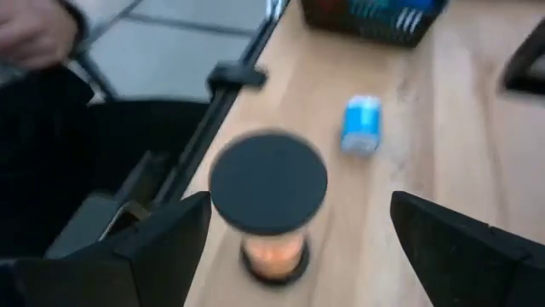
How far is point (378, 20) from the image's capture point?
0.29 metres

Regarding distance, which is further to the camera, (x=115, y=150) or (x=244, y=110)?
(x=115, y=150)

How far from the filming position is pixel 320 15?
322 millimetres

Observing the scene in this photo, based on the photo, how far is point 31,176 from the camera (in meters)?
0.37

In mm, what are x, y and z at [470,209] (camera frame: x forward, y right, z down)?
(199, 143, 39)

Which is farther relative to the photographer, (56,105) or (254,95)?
(56,105)

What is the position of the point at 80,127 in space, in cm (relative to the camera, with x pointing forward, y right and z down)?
(45.0, -31.8, -4.5)

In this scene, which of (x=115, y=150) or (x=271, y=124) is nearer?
(x=271, y=124)

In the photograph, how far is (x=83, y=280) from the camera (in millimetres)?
46

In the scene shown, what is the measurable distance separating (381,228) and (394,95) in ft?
0.46

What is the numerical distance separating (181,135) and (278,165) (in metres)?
0.40

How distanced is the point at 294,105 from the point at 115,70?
141.2cm

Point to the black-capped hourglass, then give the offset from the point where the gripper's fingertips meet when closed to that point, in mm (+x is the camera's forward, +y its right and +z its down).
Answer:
(268, 205), offset (-10, -12, -1)

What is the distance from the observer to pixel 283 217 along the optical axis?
9.6 cm

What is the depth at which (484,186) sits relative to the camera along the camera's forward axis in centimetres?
20.8

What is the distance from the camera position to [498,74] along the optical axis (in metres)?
0.28

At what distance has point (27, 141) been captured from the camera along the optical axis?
0.36 meters

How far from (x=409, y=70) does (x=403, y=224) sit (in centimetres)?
24.4
